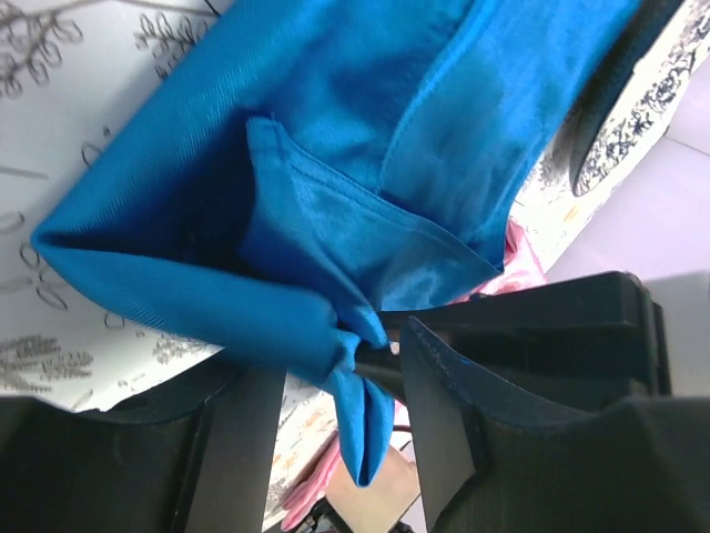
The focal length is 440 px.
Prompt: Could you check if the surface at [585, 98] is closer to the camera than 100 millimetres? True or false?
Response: false

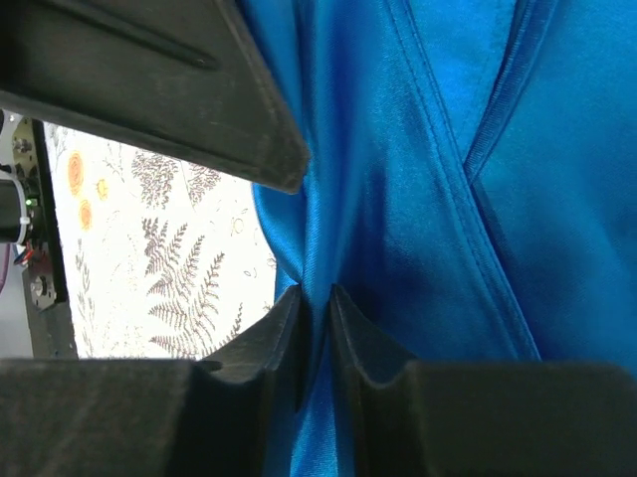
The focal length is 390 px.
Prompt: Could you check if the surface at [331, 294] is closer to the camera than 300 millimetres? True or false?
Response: true

